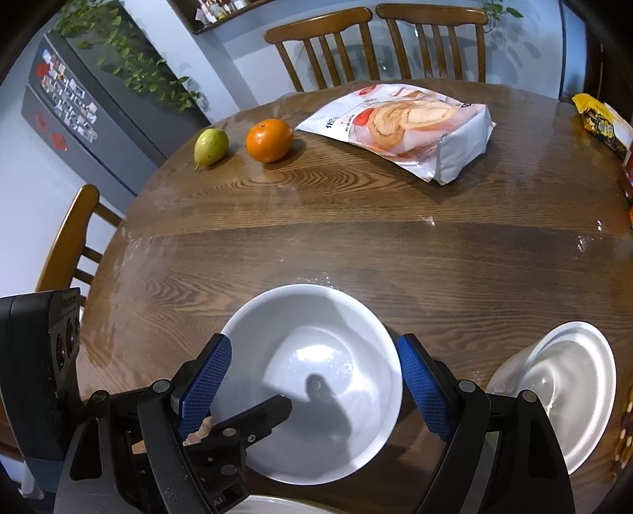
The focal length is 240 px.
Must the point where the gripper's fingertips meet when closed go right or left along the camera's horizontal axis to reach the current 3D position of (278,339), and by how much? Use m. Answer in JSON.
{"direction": "left", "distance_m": 0.025}

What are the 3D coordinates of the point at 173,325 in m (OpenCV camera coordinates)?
(-0.151, 0.059, 0.225)

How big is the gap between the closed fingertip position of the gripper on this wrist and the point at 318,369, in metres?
0.04

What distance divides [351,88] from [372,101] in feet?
0.45

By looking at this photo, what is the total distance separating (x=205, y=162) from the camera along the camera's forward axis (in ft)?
1.07

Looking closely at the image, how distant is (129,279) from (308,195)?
303mm

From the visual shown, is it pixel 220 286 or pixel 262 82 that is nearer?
pixel 220 286

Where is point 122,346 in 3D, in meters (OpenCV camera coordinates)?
(-0.263, 0.104, 0.245)

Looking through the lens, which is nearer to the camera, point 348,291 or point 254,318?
point 254,318

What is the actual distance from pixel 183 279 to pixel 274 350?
157 millimetres

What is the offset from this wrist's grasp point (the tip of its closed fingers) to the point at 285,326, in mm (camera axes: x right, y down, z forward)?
(-20, 0, 25)

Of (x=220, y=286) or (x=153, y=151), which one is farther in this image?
(x=153, y=151)

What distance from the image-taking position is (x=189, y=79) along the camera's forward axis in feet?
2.71

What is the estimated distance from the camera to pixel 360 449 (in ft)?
0.35

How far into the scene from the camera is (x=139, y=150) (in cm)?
80.2

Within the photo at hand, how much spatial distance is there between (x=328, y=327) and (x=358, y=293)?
4.0 cm

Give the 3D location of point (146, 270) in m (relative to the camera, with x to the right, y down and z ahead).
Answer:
(-0.240, 0.001, 0.289)

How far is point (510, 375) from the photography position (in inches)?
4.22

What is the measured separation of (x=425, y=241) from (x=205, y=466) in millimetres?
197

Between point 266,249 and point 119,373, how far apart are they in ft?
0.88

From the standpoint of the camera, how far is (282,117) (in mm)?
347

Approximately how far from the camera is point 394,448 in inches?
4.69

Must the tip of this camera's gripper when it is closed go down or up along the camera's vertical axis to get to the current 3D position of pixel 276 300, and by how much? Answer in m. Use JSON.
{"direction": "up", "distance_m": 0.019}

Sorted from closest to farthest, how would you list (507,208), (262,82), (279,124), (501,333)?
(501,333) → (507,208) → (279,124) → (262,82)

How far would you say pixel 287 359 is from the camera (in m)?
0.16

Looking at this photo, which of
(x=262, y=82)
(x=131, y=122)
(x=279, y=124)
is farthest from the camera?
(x=262, y=82)

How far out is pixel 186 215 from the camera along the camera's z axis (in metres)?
0.31
